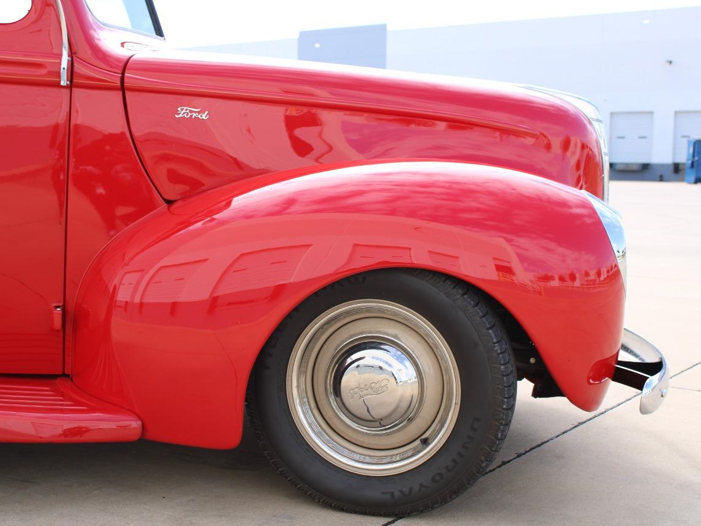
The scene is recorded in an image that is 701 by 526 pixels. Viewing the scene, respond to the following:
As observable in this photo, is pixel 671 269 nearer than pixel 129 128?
No

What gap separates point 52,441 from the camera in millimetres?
2286

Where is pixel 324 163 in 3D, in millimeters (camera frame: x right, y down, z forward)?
(-84, -323, 2656)

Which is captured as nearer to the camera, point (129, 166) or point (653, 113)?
point (129, 166)

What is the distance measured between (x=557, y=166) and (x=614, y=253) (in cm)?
48

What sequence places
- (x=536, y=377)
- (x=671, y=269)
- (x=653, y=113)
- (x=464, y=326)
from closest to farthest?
(x=464, y=326) < (x=536, y=377) < (x=671, y=269) < (x=653, y=113)

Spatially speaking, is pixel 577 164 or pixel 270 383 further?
pixel 577 164

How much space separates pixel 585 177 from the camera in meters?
2.84

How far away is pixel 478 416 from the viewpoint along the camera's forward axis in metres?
2.33

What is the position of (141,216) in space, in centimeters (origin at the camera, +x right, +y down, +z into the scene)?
(-66, -15, 258)

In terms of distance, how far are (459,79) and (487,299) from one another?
0.93m

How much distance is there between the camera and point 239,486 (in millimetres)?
2620

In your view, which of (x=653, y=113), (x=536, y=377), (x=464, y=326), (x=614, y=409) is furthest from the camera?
(x=653, y=113)

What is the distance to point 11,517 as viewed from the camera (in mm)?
2317

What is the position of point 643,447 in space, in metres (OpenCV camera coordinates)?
(1.12, 0.71, 3.15)

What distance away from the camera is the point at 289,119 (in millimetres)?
2665

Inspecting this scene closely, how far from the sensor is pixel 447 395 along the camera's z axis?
2383 mm

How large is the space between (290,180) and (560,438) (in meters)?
1.60

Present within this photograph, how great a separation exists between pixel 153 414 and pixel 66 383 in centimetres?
35

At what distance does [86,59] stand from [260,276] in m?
0.94

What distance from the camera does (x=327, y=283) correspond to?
89.1 inches

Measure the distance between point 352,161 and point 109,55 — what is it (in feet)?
2.77

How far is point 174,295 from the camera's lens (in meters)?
2.30
